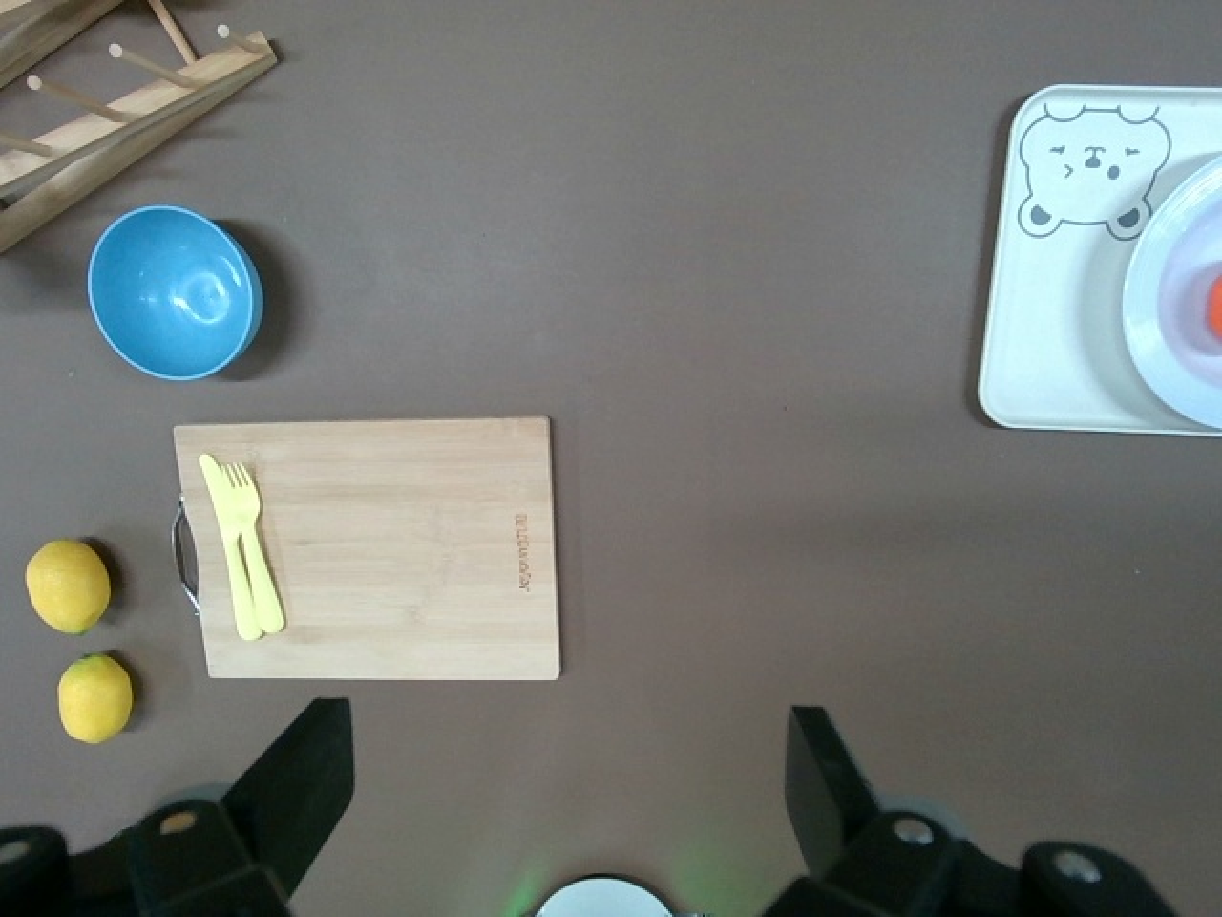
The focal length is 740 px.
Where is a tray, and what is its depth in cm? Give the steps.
Position in the image: (1070, 251)
Opposite edges: (1099, 86), (1099, 430)
Span in pixels = 430 - 86 = 344 px
True span ≈ 26.9 cm
Distance = focal length · true span / span in pixels = 740 · 26.9 / 344 = 57.9 cm
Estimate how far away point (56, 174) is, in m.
0.59
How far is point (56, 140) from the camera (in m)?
0.56
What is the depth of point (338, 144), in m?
0.60
